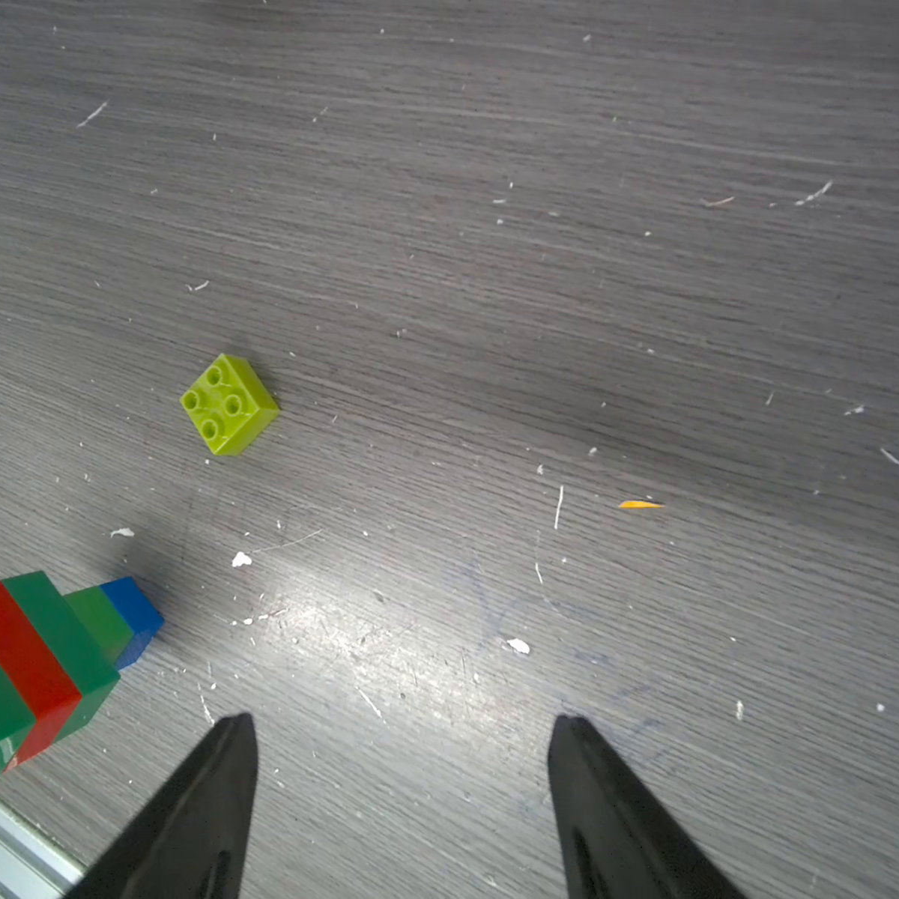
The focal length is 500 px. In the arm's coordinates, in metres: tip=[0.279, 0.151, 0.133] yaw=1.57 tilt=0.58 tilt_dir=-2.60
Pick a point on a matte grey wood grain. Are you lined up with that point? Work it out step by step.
Matte grey wood grain: at (395, 201)
Going straight down, the gripper lands at: (512, 592)
Gap right in the picture ~ -0.052 m
Gap up in the picture ~ 0.161 m
Picture right, in the arm's axes = (cos(yaw), sin(yaw)) = (cos(1.57), sin(1.57)) = (0.001, 1.000)
Picture up, in the arm's axes = (-sin(yaw), cos(yaw)) = (-1.000, 0.001)
Move = gap right * picture right + gap up * picture up = -0.052 * (0.001, 1.000) + 0.161 * (-1.000, 0.001) = (-0.161, -0.052) m
New position = tip + move = (0.279, 0.151) + (-0.161, -0.052) = (0.118, 0.099) m
Length of the move = sqrt((-0.161)**2 + (-0.052)**2) = 0.169 m
Lined up (within 0.02 m)? 0.169 >= 0.02, so no
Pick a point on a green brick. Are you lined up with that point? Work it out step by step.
Green brick: at (56, 622)
Going straight down, the gripper lands at: (512, 592)
Gap right in the picture ~ -0.188 m
Gap up in the picture ~ -0.015 m
Picture right, in the arm's axes = (cos(yaw), sin(yaw)) = (cos(1.57), sin(1.57)) = (0.001, 1.000)
Picture up, in the arm's axes = (-sin(yaw), cos(yaw)) = (-1.000, 0.001)
Move = gap right * picture right + gap up * picture up = -0.188 * (0.001, 1.000) + (-0.015) * (-1.000, 0.001) = (0.015, -0.188) m
New position = tip + move = (0.279, 0.151) + (0.015, -0.188) = (0.294, -0.037) m
Length of the move = sqrt(0.015**2 + (-0.188)**2) = 0.189 m
Lined up (within 0.02 m)? 0.189 >= 0.02, so no
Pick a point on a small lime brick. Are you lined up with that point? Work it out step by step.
Small lime brick: at (231, 407)
Going straight down, the gripper lands at: (512, 592)
Gap right in the picture ~ -0.126 m
Gap up in the picture ~ 0.074 m
Picture right, in the arm's axes = (cos(yaw), sin(yaw)) = (cos(1.57), sin(1.57)) = (0.001, 1.000)
Picture up, in the arm's axes = (-sin(yaw), cos(yaw)) = (-1.000, 0.001)
Move = gap right * picture right + gap up * picture up = -0.126 * (0.001, 1.000) + 0.074 * (-1.000, 0.001) = (-0.074, -0.126) m
New position = tip + move = (0.279, 0.151) + (-0.074, -0.126) = (0.205, 0.025) m
Length of the move = sqrt((-0.074)**2 + (-0.126)**2) = 0.146 m
Lined up (within 0.02 m)? 0.146 >= 0.02, so no
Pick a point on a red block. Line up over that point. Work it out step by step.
Red block: at (16, 644)
Going straight down, the gripper lands at: (512, 592)
Gap right in the picture ~ -0.186 m
Gap up in the picture ~ -0.019 m
Picture right, in the arm's axes = (cos(yaw), sin(yaw)) = (cos(1.57), sin(1.57)) = (0.001, 1.000)
Picture up, in the arm's axes = (-sin(yaw), cos(yaw)) = (-1.000, 0.001)
Move = gap right * picture right + gap up * picture up = -0.186 * (0.001, 1.000) + (-0.019) * (-1.000, 0.001) = (0.019, -0.186) m
New position = tip + move = (0.279, 0.151) + (0.019, -0.186) = (0.298, -0.035) m
Length of the move = sqrt(0.019**2 + (-0.186)**2) = 0.187 m
Lined up before the move (within 0.02 m)? 0.187 >= 0.02, so no
